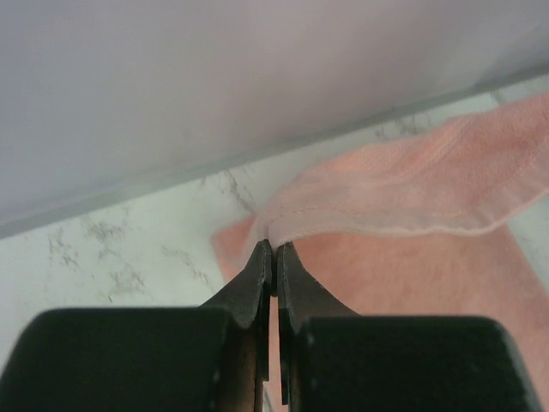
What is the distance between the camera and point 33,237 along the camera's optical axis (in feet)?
1.245

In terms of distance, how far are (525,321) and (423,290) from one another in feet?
0.401

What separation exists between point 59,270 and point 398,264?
1.266ft

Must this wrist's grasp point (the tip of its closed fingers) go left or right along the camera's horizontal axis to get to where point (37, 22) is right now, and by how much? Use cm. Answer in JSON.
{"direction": "left", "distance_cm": 14.9}

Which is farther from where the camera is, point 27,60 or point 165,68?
point 165,68

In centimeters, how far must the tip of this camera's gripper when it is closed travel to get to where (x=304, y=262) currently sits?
24.9

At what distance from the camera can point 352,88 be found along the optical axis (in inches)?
15.93

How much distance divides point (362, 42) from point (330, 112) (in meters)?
0.107

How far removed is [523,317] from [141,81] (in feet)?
1.552

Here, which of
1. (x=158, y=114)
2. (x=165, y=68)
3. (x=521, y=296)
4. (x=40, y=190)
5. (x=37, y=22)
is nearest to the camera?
(x=37, y=22)

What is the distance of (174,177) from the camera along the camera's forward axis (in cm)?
41.9

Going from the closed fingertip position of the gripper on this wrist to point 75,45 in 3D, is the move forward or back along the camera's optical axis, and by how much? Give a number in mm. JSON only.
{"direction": "forward", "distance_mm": 80}

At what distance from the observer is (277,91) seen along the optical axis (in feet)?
1.165

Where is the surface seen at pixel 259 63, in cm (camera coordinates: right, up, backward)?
(-1.9, 13.3, -31.0)

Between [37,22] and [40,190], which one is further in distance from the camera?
[40,190]

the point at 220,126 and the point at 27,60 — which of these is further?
the point at 220,126

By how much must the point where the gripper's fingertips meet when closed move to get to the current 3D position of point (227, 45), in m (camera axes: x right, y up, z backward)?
(-0.041, 0.153, -0.128)

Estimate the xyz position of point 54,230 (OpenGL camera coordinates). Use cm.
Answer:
(-25.9, -2.6, -38.4)

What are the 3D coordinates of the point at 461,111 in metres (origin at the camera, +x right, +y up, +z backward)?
(0.267, 0.141, -0.490)

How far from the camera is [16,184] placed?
1.098 ft

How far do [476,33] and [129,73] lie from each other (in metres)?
0.390

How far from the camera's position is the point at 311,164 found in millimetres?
440

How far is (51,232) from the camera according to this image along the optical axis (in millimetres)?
383

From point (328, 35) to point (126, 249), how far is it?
0.310 metres

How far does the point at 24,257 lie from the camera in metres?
0.370

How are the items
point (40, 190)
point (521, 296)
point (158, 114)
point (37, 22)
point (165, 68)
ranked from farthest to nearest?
1. point (521, 296)
2. point (40, 190)
3. point (158, 114)
4. point (165, 68)
5. point (37, 22)

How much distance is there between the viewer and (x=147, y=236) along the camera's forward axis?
15.34 inches
